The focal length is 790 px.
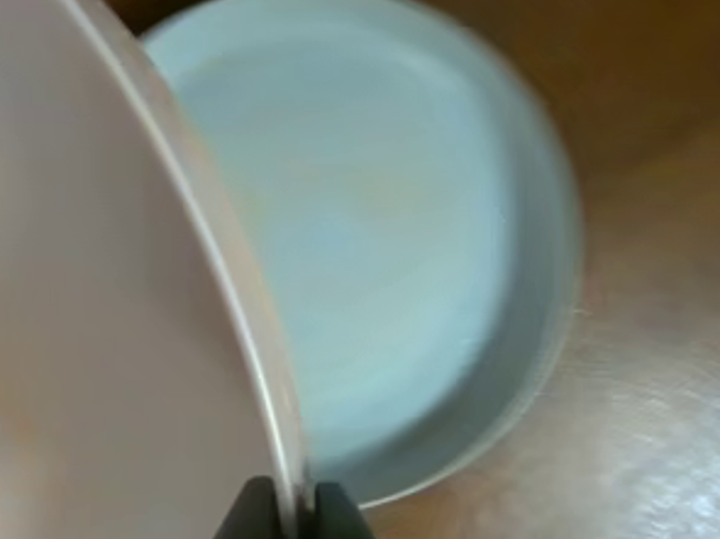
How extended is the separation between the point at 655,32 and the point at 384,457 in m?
0.20

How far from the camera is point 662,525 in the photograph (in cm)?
33.5

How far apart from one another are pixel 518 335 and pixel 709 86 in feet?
0.43

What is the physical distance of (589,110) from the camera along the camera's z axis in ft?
1.07

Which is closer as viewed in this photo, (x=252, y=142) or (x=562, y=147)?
(x=252, y=142)

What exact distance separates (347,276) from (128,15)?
0.13 metres

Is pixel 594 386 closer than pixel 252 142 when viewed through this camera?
No

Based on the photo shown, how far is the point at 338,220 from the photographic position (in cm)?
30.5

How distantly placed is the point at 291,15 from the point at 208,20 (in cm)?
3.2

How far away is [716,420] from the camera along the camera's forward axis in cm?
33.8

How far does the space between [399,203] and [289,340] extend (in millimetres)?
68

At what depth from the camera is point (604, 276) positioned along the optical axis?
0.33 metres

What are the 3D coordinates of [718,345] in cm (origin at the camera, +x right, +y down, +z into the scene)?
(14.6, 3.0, 33.8)

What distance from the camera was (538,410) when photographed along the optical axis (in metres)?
0.32

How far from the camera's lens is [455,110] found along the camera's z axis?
0.31 m

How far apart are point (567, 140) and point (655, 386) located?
106 mm

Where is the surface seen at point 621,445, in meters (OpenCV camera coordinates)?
(0.104, 0.070, 0.331)

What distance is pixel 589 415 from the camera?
32.8 cm

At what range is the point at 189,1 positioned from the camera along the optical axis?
29.6 centimetres

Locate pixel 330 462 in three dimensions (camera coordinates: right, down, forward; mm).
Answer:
(-12, 73, 306)

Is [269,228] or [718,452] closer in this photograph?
[269,228]
